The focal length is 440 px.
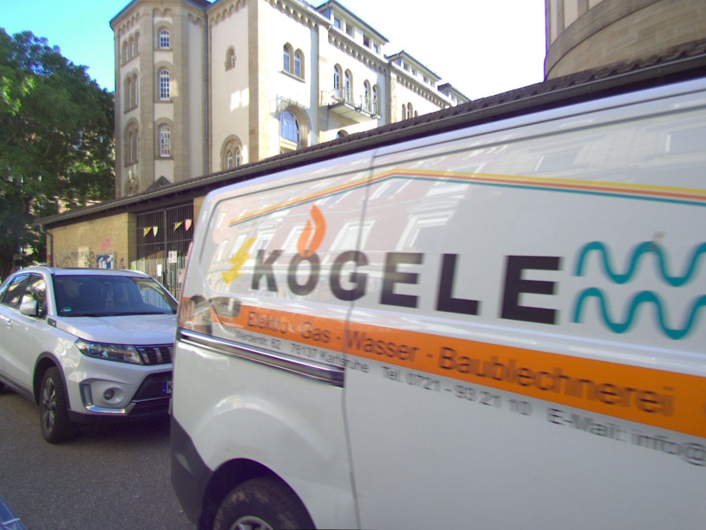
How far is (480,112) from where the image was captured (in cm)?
132

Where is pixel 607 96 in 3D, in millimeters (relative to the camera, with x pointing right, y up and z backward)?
(587, 378, -1057)

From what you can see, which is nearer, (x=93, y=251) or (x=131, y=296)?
(x=131, y=296)

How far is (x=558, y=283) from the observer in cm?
110

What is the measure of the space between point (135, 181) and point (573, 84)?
78.4 ft

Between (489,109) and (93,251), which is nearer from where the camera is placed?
(489,109)

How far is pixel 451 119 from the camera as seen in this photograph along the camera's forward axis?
1.43 metres

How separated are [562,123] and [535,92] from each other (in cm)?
11

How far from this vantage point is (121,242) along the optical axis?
41.7 ft

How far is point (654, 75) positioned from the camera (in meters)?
1.05

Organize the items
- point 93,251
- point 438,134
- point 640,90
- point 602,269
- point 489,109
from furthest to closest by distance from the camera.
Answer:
1. point 93,251
2. point 438,134
3. point 489,109
4. point 640,90
5. point 602,269

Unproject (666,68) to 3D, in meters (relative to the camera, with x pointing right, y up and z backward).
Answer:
(0.71, 0.43, -1.05)

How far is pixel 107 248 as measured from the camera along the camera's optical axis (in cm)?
1335

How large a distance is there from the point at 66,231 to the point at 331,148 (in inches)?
685

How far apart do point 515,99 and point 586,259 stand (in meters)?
0.45

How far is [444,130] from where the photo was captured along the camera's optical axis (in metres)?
1.41

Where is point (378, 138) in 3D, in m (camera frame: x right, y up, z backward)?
(0.10, 0.47, -1.69)

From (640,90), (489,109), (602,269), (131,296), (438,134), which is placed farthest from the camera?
(131,296)

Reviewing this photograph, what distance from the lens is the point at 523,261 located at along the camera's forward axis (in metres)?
1.22

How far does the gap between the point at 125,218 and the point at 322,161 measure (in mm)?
12891

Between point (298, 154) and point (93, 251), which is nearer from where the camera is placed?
point (298, 154)

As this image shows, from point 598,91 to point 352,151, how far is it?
27.2 inches

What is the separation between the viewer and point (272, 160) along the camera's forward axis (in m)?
1.69
